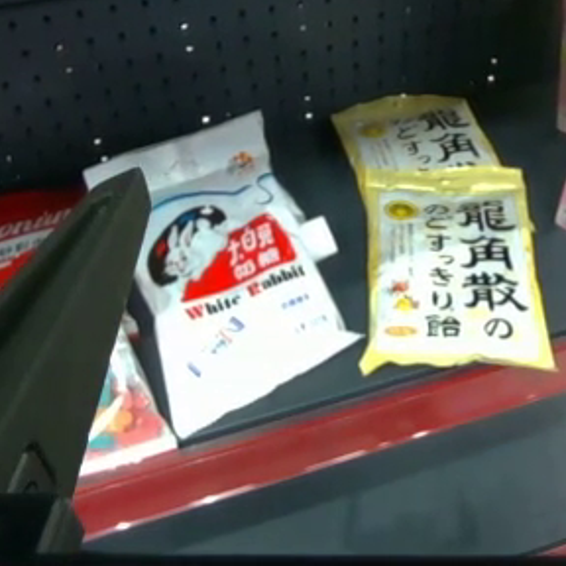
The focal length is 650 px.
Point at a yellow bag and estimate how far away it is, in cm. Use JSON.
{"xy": [451, 272], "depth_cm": 47.8}
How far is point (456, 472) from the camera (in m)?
0.78
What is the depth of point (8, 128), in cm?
53.6
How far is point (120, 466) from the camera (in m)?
0.40
